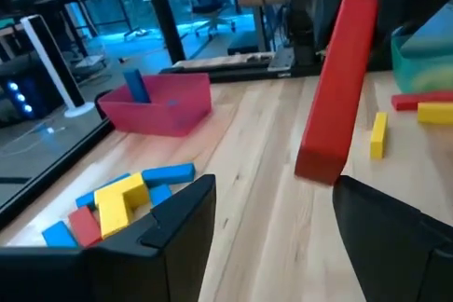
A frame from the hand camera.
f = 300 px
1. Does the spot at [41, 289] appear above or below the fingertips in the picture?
below
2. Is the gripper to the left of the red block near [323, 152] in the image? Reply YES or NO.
YES
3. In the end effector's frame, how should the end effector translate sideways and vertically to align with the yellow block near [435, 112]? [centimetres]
right by 24.7 centimeters, down by 5.4 centimeters
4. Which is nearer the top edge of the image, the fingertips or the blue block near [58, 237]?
the fingertips
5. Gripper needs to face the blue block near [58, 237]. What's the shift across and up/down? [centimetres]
left by 23.1 centimeters, down by 17.2 centimeters
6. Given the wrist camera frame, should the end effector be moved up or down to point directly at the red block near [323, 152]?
up
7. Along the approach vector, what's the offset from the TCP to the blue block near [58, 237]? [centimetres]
18.8 centimeters
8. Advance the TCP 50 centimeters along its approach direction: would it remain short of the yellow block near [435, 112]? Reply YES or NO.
NO
